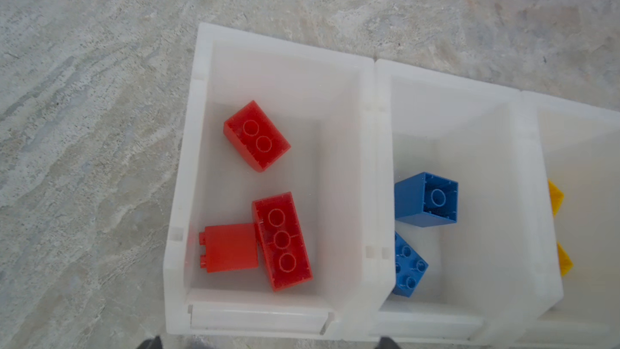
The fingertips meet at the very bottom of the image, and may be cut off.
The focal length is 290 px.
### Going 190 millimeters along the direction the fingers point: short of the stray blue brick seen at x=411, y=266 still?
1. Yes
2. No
2

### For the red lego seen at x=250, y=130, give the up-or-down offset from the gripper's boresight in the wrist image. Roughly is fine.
up: 18 millimeters

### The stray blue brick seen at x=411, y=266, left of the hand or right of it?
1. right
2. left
1

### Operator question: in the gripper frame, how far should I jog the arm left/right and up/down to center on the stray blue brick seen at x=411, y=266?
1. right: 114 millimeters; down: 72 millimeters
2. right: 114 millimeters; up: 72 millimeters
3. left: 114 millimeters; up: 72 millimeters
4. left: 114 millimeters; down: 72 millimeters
1

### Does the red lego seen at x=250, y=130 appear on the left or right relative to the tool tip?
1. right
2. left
2

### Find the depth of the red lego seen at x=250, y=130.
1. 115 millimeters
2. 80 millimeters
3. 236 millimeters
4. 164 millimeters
3

